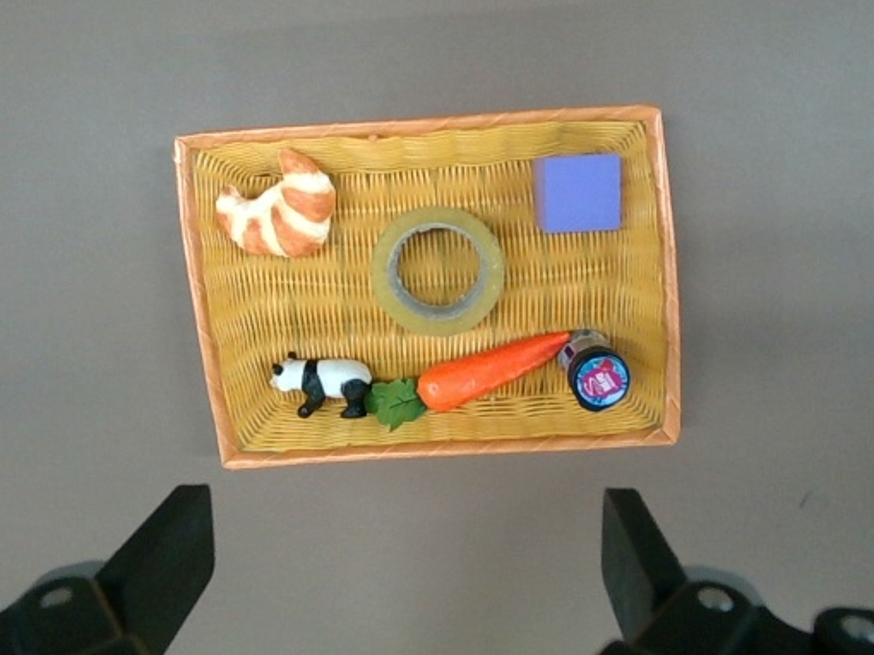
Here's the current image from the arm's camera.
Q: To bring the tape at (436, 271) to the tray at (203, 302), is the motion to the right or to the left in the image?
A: left
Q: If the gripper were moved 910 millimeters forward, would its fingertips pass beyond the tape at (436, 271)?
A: yes
